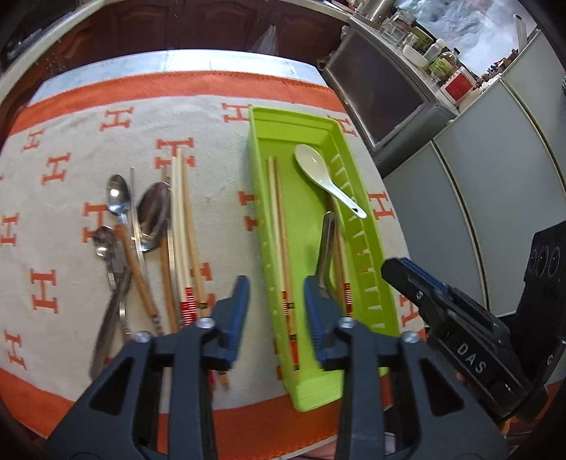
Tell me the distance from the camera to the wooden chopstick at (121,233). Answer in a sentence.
The wooden chopstick at (121,233) lies at roughly 0.159m from the camera.
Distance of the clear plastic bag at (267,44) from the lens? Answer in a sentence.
The depth at the clear plastic bag at (267,44) is 0.722m.
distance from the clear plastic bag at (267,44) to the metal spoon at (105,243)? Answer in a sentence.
Taking depth into account, the clear plastic bag at (267,44) and the metal spoon at (105,243) are 0.991m apart.
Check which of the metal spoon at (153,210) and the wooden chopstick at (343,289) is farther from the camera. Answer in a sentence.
Between the metal spoon at (153,210) and the wooden chopstick at (343,289), the object deeper in the scene is the wooden chopstick.
